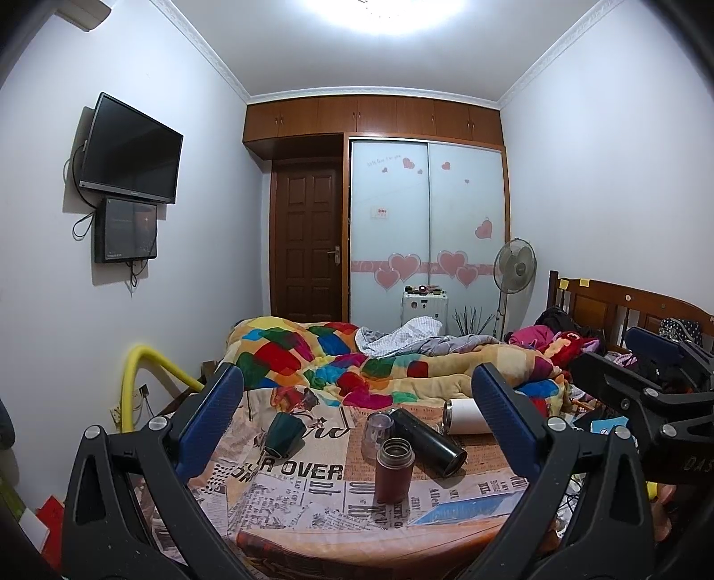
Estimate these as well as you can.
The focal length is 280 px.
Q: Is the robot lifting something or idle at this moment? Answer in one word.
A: Idle
Q: What is the distance between the camera and the dark green cup at column 282, row 439 (m)? Answer in JSON.
A: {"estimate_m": 0.48}
Q: Distance of the spot at pixel column 476, row 192 from camera < 1.7 m? Answer in JSON.
A: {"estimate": false}
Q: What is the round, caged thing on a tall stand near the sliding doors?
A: A standing electric fan
Q: depth from camera for the spot at pixel column 335, row 124
(Unit: m) Answer in JSON.
A: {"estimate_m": 2.24}
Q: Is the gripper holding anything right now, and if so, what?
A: No, nothing
Q: Depth of the spot at pixel column 481, row 270 from the viewer (m)? Answer in JSON.
A: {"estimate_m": 2.39}
